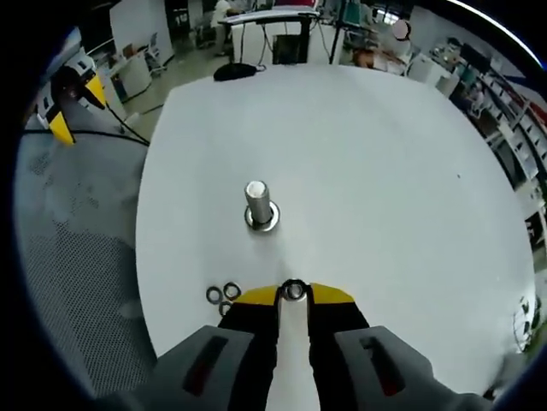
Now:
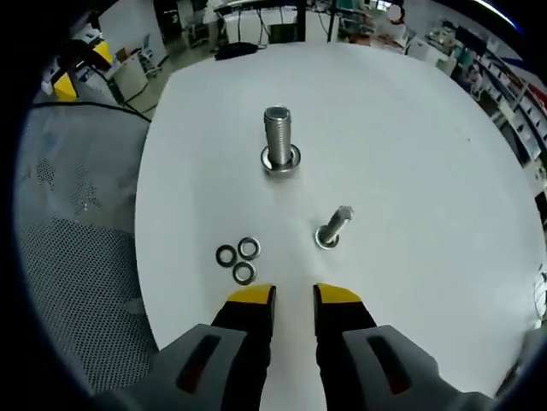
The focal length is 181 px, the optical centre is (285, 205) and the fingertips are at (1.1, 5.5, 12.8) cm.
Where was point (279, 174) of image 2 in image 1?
[260, 231]
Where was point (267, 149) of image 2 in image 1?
[250, 209]
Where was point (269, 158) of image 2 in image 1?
[251, 216]
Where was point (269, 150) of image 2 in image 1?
[251, 210]
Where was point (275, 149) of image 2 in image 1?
[256, 211]
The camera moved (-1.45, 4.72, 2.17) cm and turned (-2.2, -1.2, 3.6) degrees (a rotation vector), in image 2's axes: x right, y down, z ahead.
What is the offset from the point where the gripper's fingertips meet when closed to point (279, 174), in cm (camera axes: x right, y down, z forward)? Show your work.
Match in image 1: (260, 231)
Lens distortion: small
With the camera's turn undone = (260, 231) rotated by (2.2, 1.2, -3.6) degrees = (265, 225)
Parallax in y = 225 - 174 = 51 px
Pixels from centre = 225 - 205 = 20 px
Depth = (focal length * move down - pixels from centre * move ahead) / parallax = (181 * 4.72 - 20 * 2.17) / 51 = (854.32 - 43.4) / 51 = 810.92 / 51 = 15.9 cm
Right of the camera = (x - centre x) * depth / focal length = (279 - 285) * 15.9 / 181 = -0.5 cm
Down from the camera = (y - centre y) * depth / focal length = (174 - 205) * 15.9 / 181 = -2.7 cm
From the fingertips = (right, down, depth) - fingertips = (-0.5, -2.7, 15.9) - (1.1, 5.5, 12.8) = (-1.6, -8.2, 3.1) cm
Between the fingers? no
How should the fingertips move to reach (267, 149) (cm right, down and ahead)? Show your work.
Match in image 1: (250, 209)
Lens distortion: small
With the camera's turn undone = (250, 209) rotated by (2.2, 1.2, -3.6) degrees = (254, 204)
Parallax in y = 204 - 149 = 55 px
Pixels from centre = 204 - 205 = -1 px
Depth = (focal length * move down - pixels from centre * move ahead) / parallax = (181 * 4.72 - (-1) * 2.17) / 55 = (854.32 - (-2.17)) / 55 = 856.49 / 55 = 15.6 cm
Right of the camera ~ -1.6 cm
Down from the camera ~ -5.0 cm
From the fingertips = (right, down, depth) - fingertips = (-1.6, -5.0, 15.6) - (1.1, 5.5, 12.8) = (-2.7, -10.5, 2.8) cm
Between the fingers? no
